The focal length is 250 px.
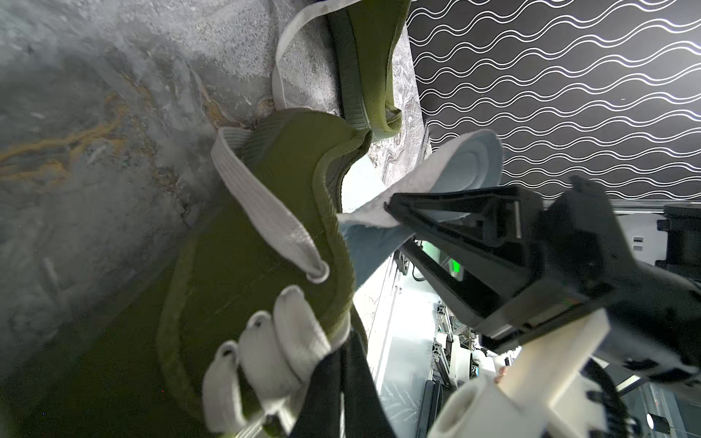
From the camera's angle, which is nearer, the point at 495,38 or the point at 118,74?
the point at 118,74

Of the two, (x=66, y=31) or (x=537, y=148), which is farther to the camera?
(x=537, y=148)

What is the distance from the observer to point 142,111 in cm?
11.9

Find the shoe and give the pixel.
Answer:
(247, 227)

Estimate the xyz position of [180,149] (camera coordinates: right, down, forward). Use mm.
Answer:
(-90, -30, 134)

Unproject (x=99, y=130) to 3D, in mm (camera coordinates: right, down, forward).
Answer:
(-107, -31, 106)

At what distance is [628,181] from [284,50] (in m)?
0.805

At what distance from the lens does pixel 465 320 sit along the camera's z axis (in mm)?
185

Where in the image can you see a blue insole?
(440, 183)

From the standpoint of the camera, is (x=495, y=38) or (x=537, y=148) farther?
(x=537, y=148)

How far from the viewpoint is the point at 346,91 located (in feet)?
0.856

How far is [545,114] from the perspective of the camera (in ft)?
1.794

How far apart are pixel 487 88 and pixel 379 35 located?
1.513 feet

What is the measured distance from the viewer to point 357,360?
0.077 meters

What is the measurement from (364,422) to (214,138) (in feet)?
0.501

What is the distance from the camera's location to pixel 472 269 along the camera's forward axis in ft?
0.524

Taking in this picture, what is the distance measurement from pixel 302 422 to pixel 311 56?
24.8 cm

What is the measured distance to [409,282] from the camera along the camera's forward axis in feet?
1.698

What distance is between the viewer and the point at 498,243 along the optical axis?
6.10 inches
